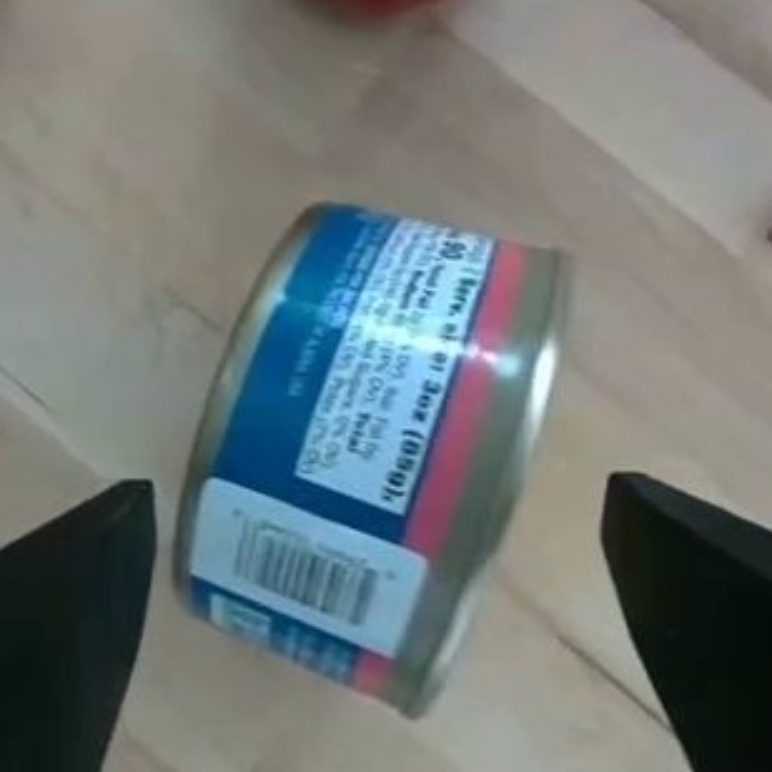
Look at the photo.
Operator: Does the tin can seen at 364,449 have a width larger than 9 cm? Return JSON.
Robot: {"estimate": false}
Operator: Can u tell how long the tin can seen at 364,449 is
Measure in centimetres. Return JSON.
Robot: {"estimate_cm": 7.0}
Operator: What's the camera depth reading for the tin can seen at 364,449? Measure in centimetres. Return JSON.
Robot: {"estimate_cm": 10.9}
